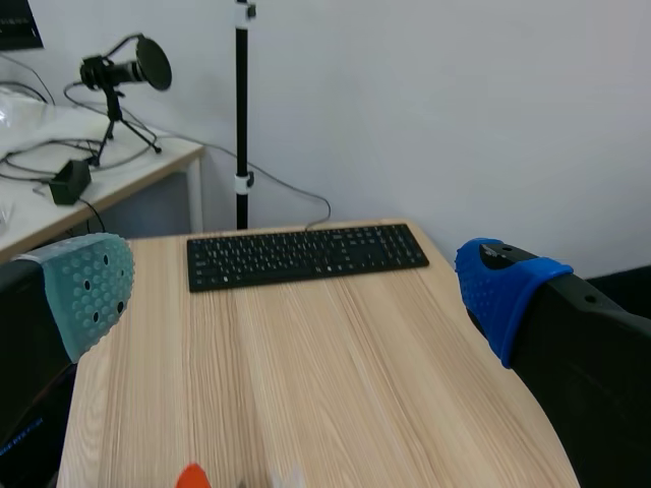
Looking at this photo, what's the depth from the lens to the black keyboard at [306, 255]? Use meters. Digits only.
0.683

